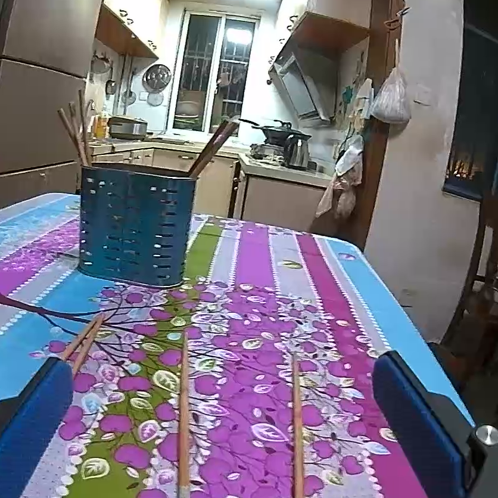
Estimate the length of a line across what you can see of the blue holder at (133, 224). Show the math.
Physical size ≈ 14.2 cm
Edge pixels: (80, 216), (189, 232)
Size in the image = √((189 − 80)² + (232 − 216)²) = 110 px
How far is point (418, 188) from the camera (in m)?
1.530
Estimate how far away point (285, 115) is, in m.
3.408
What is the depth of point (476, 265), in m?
1.596
